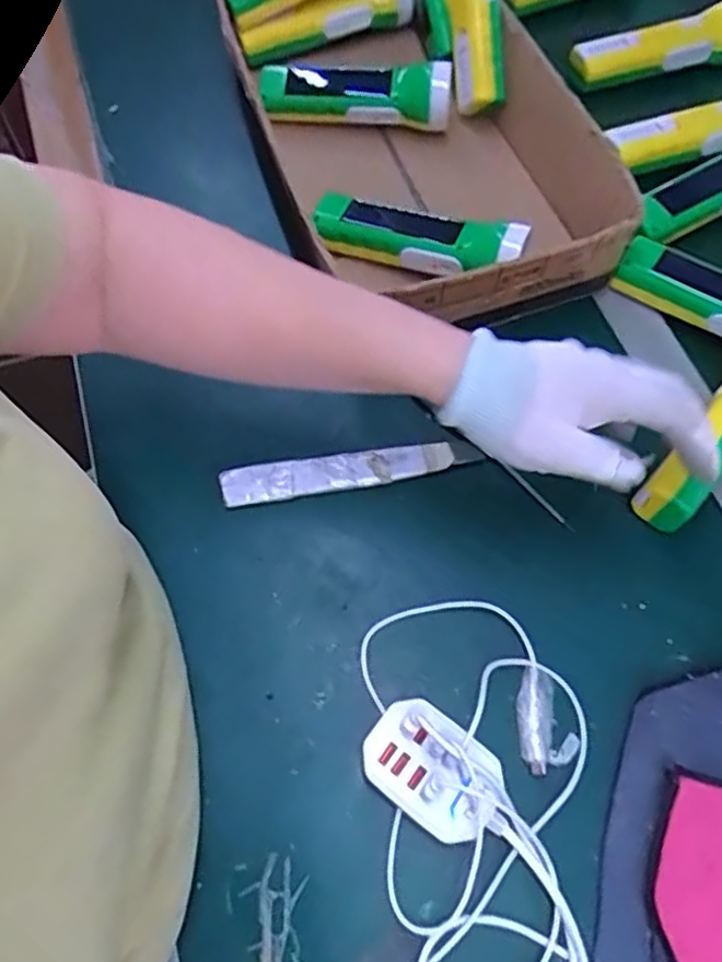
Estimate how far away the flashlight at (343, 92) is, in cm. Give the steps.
Opposite edges: (259, 95), (451, 95)
Physical span ≈ 17.0 cm
Apparent span = 451 − 259 = 192 px
Focal length ≈ 710 px
Distance = focal length × physical span / apparent span = 710 × 17.0 / 192 = 62.9 cm
